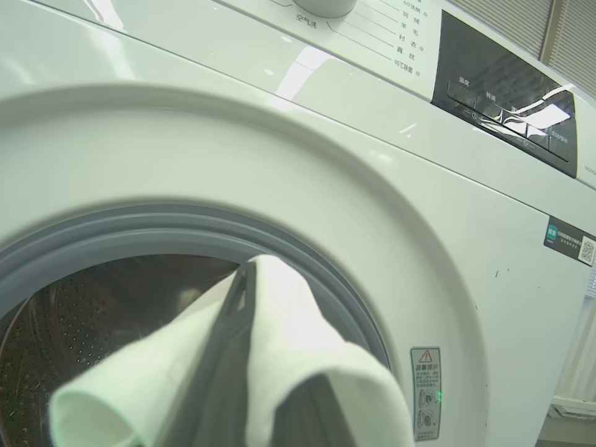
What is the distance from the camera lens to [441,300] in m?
0.225

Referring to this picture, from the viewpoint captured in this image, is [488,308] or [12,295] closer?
[12,295]

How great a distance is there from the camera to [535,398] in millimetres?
252

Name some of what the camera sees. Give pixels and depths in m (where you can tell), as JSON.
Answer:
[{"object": "grey gasket", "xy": [56, 249], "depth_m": 0.140}, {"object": "clothes", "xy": [292, 348]}]

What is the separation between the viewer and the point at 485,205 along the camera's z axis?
0.730ft

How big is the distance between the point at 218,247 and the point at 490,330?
203 mm

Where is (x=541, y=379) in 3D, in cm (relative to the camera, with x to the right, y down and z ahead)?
(19.2, 12.4, 25.2)

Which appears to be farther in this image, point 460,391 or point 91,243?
point 460,391

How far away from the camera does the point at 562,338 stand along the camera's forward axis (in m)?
0.256

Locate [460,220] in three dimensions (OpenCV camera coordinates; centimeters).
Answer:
(10.9, -0.2, 21.4)

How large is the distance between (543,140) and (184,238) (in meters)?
0.287

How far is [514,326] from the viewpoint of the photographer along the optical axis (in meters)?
0.237

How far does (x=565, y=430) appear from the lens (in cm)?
133.3

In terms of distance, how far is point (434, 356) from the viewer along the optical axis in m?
0.233

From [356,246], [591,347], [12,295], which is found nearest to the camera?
[12,295]

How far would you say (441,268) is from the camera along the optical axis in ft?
0.721

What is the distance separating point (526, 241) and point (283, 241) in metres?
0.186

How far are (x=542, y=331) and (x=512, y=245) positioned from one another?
0.076m
